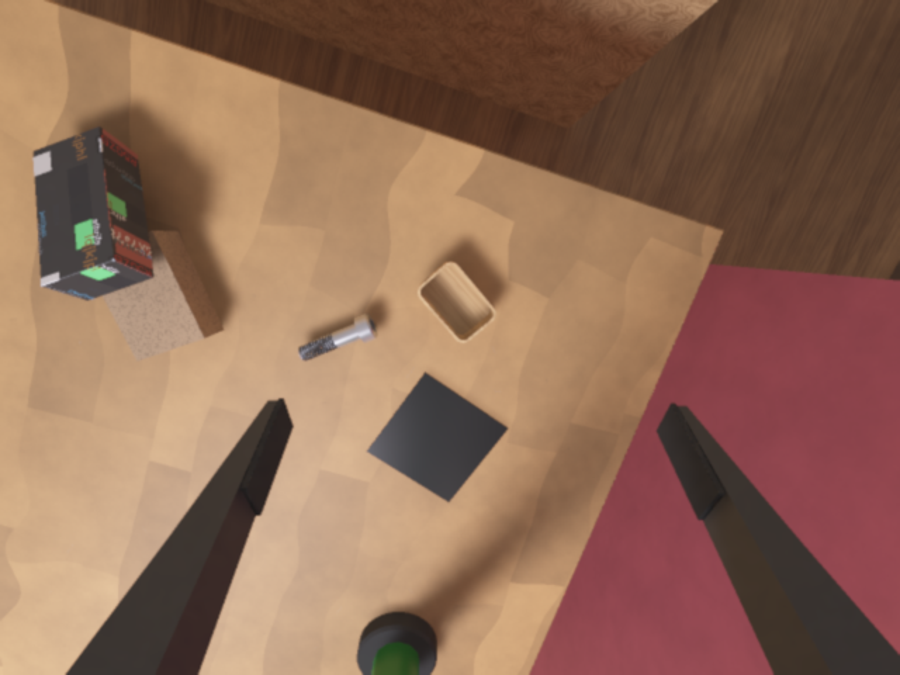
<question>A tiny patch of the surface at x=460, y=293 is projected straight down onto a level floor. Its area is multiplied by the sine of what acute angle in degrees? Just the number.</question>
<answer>90</answer>
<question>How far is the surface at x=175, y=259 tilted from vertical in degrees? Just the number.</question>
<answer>1</answer>
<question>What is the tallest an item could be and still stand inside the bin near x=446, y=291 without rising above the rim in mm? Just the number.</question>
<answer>24</answer>
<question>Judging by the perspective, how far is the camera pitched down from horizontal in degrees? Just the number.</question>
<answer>77</answer>
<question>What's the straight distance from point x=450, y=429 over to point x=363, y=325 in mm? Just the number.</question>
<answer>138</answer>
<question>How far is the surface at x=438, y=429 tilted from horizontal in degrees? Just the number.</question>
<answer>0</answer>
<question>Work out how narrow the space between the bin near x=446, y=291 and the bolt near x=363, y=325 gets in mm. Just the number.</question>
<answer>50</answer>
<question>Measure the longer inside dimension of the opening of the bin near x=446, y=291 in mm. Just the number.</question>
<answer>61</answer>
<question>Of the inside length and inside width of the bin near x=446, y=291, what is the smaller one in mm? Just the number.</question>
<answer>40</answer>
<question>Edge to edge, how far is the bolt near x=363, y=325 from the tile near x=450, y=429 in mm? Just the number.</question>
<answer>58</answer>
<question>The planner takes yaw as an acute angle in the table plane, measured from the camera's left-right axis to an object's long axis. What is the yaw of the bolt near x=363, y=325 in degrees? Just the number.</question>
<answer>22</answer>
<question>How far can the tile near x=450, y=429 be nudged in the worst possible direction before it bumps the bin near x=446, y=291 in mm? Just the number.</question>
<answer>48</answer>
